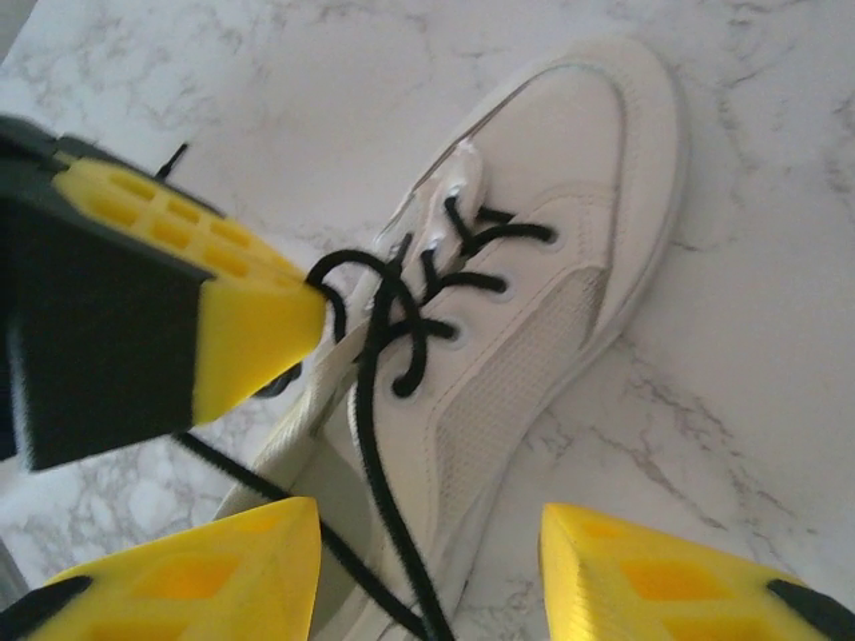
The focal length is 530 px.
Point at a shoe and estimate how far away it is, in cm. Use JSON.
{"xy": [521, 250], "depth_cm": 14.1}
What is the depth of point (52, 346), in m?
0.10
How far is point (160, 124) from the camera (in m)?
0.33
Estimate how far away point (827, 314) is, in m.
0.16
